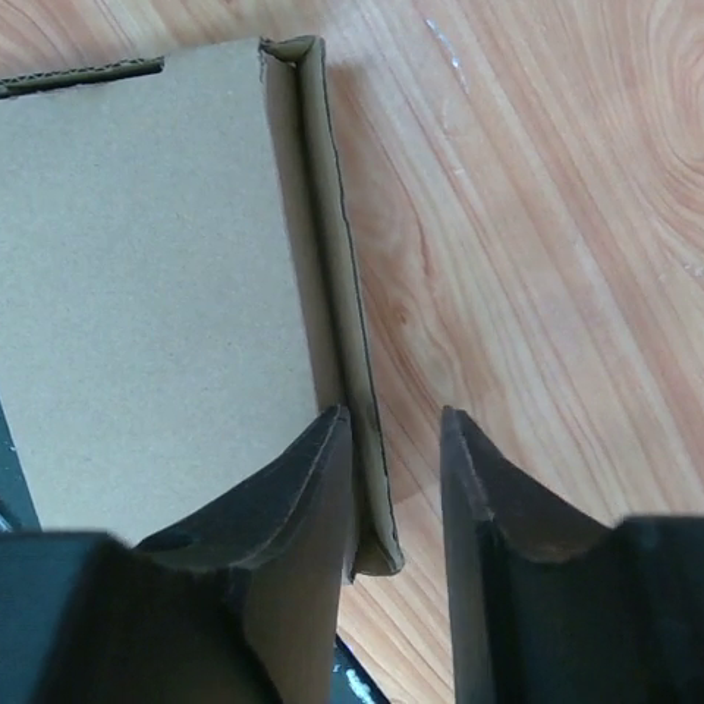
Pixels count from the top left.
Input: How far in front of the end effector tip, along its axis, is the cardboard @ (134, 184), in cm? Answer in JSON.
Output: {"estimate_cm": 3.1}
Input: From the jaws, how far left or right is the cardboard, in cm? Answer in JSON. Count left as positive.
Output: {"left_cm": 5.0}
